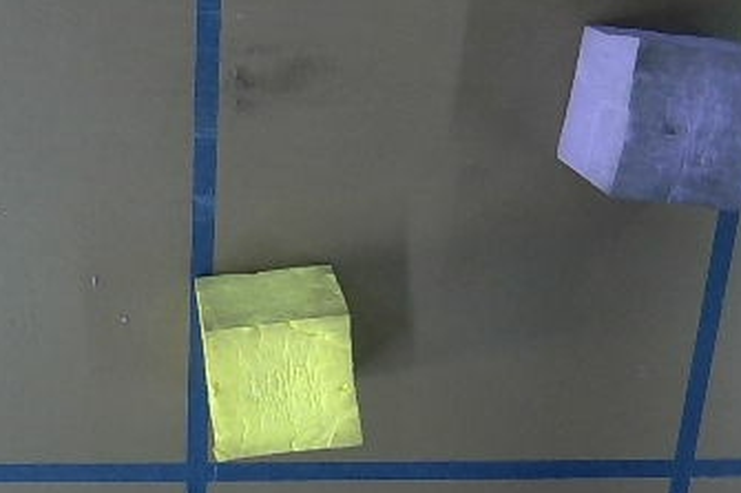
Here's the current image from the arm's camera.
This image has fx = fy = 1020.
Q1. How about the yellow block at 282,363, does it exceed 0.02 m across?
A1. Yep

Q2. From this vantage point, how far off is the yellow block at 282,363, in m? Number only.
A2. 0.406

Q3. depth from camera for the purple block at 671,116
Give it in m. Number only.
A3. 0.385

